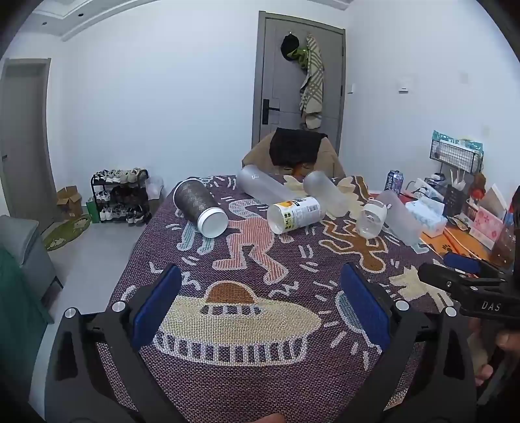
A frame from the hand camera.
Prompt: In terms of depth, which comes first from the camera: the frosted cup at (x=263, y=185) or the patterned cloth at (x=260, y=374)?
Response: the patterned cloth

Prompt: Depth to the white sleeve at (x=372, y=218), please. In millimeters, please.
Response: about 384 millimeters

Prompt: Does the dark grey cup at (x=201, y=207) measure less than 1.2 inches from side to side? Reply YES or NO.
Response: NO

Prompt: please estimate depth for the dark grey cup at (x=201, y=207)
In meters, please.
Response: about 0.38 meters

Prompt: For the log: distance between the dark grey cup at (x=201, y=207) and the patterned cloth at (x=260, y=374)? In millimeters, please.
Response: about 303 millimeters

